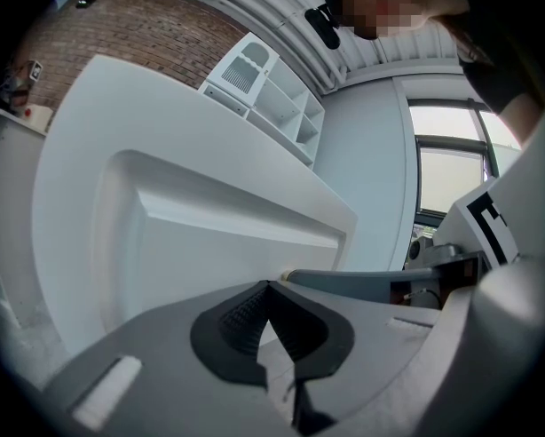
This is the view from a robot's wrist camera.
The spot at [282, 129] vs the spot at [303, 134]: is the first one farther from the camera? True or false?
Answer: false
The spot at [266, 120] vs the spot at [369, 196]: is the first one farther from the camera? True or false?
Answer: false
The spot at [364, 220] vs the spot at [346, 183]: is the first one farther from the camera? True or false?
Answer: false
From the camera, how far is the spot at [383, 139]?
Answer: about 980 millimetres
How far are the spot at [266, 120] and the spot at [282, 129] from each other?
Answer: about 361 millimetres
